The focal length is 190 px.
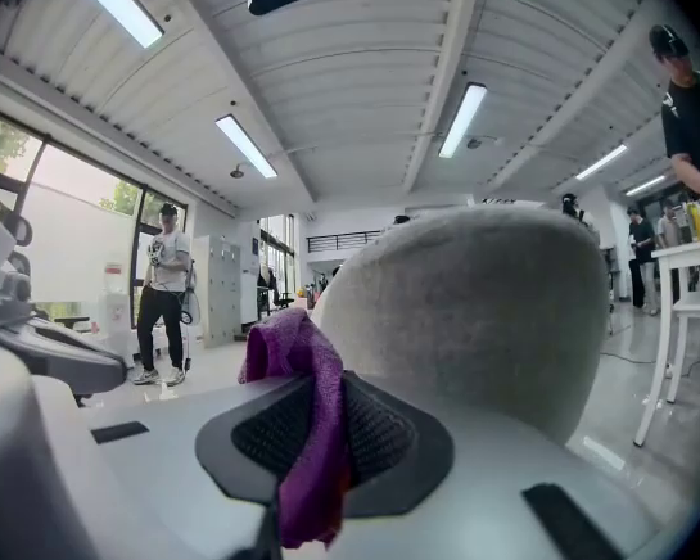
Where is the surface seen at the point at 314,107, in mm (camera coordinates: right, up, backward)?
(-389, 2060, -1825)

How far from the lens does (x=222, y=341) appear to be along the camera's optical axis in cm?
296.0

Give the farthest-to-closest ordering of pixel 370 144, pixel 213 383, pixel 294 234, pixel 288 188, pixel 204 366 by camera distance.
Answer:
pixel 294 234 > pixel 288 188 > pixel 370 144 > pixel 204 366 > pixel 213 383

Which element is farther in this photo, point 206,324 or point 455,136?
point 206,324

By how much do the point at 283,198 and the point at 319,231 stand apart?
61.87 inches

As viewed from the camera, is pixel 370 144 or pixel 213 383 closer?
pixel 213 383

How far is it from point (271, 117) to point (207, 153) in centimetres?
126.0

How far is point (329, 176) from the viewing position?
3358 mm

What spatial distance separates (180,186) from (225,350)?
2.955 m

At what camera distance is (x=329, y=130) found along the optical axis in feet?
7.360

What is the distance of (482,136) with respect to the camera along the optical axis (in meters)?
2.129

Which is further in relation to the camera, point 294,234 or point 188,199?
point 294,234

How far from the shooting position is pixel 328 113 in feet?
6.392

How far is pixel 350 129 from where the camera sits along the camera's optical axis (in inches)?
88.75

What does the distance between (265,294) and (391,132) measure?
435.6 cm

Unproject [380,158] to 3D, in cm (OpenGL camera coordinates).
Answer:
(54.4, 203.1, -294.3)

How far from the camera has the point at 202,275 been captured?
277.8 cm

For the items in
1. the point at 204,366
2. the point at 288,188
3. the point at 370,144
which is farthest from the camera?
the point at 288,188

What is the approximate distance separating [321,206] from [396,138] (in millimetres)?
2103

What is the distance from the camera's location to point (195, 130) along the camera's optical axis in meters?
1.690

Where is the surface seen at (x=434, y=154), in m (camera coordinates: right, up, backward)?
(1.457, 2.091, -2.825)

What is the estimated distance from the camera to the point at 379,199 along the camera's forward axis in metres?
3.936

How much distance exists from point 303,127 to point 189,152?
178.6cm
